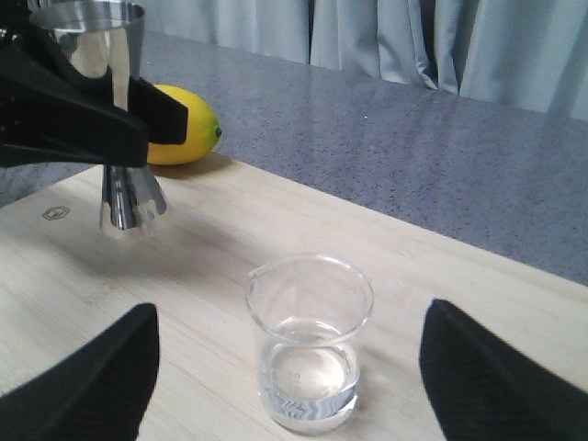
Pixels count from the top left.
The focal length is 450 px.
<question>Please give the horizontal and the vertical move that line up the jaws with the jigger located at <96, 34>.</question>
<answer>Needs 79 mm to the left and 73 mm up to point at the jigger located at <96, 34>.</answer>
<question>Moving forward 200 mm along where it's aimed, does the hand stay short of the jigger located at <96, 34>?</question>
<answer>No.</answer>
